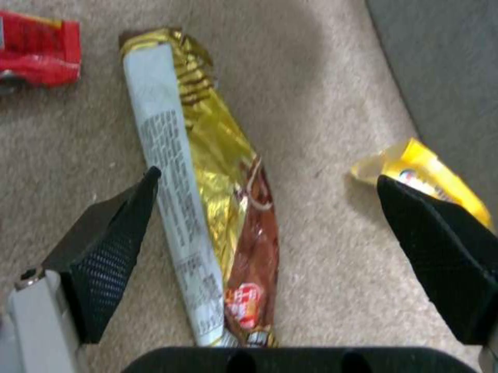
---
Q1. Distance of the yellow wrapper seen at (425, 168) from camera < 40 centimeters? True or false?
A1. true

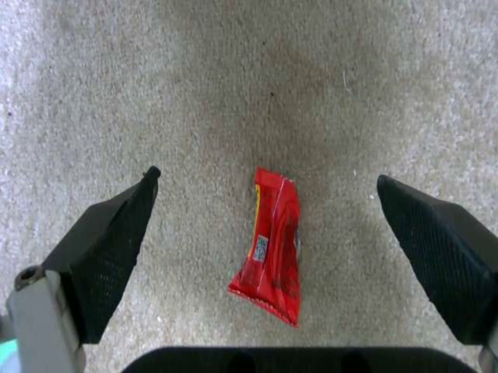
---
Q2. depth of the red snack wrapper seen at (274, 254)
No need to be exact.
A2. 18 centimeters

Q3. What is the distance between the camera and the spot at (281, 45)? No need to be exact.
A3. 20 centimeters

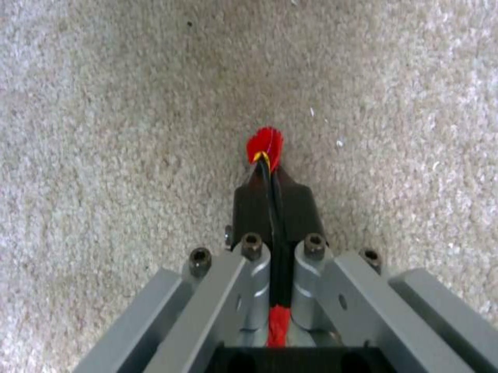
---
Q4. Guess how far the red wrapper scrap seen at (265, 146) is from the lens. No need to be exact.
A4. 13 centimeters

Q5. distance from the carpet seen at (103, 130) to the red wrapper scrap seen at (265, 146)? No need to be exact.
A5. 9 centimeters

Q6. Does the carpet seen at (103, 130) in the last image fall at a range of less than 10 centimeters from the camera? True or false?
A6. false

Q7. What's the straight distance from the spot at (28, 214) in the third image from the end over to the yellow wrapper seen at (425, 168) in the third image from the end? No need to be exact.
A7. 29 centimeters

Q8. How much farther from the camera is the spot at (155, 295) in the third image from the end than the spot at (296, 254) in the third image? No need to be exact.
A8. 6 centimeters

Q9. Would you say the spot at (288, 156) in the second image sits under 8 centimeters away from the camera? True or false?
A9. false

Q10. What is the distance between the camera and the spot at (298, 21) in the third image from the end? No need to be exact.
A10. 28 centimeters

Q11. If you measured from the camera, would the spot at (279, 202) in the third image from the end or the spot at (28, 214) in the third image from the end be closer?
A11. the spot at (28, 214) in the third image from the end

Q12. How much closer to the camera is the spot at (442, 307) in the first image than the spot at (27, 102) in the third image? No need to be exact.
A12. 6 centimeters

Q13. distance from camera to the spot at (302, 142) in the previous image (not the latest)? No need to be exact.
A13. 19 centimeters

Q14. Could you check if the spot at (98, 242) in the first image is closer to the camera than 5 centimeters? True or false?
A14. false

